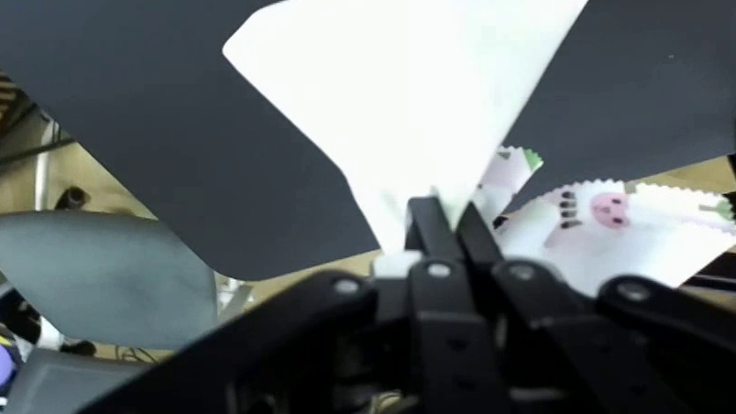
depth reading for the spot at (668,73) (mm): 579
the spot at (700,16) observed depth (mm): 536
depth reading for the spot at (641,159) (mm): 652
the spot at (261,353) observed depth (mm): 101
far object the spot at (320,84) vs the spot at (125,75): spot at (125,75)
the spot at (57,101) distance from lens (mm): 655
